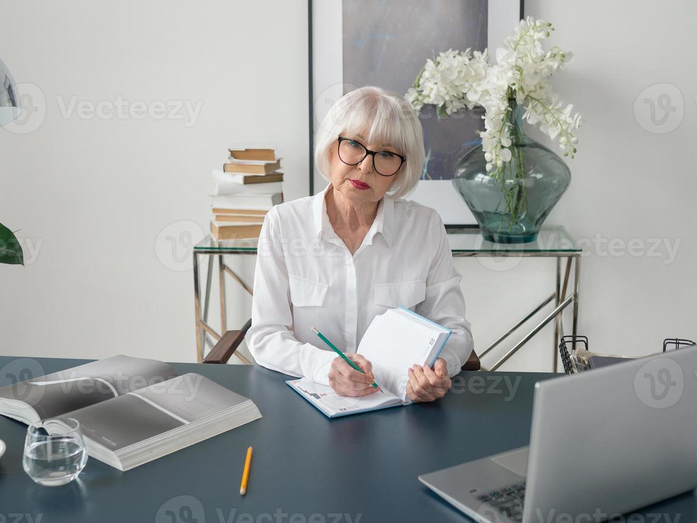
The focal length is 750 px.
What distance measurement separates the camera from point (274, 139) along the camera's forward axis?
3.00 meters

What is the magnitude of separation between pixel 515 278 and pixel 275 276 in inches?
55.1

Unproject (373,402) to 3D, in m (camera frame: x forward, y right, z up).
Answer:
(1.49, 0.05, -0.28)

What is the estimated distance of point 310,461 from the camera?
1.26 metres

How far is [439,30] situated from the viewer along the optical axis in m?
2.82

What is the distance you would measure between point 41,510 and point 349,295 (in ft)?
3.41

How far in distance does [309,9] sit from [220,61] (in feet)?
1.35

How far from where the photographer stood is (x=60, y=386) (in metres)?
1.50

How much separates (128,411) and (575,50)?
2.20 m

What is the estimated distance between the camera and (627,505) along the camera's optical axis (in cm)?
108

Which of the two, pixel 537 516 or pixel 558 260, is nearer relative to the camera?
pixel 537 516

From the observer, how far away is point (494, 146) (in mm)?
2456

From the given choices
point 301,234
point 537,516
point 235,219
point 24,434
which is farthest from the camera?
point 235,219

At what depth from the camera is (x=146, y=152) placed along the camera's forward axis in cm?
307

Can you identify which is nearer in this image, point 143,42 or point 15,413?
point 15,413

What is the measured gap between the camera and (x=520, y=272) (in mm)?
3032

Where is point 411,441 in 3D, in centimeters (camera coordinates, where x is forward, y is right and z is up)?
(133, 11, -32)

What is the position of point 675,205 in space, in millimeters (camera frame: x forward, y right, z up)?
(2925, 1299, 222)

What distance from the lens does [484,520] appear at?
1.06 metres

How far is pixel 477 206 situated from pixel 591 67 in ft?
2.41

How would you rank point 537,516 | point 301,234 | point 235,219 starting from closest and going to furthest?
point 537,516 < point 301,234 < point 235,219

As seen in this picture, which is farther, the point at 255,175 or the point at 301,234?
the point at 255,175

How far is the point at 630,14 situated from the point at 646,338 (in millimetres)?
1282
